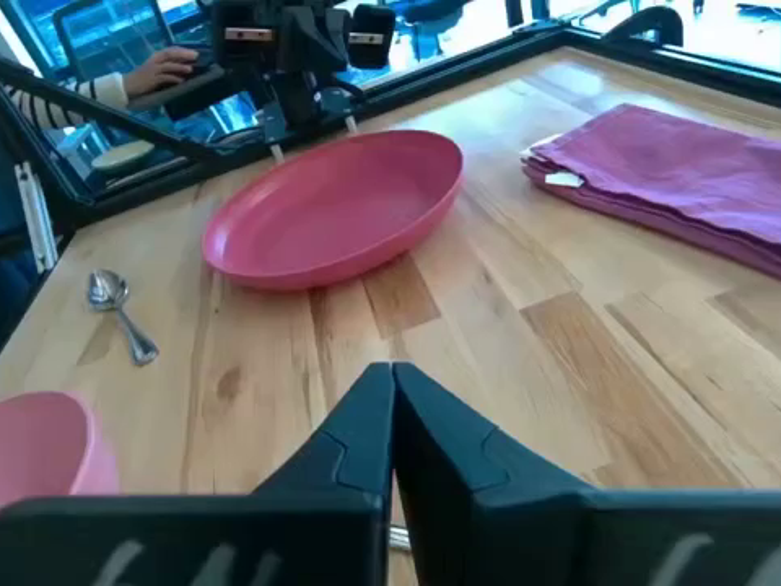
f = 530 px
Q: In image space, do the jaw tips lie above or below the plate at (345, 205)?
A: below
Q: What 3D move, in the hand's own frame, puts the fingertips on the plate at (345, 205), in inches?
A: left: 0.3 inches, then down: 1.9 inches, then forward: 17.1 inches
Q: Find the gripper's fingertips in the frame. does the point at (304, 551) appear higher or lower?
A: lower
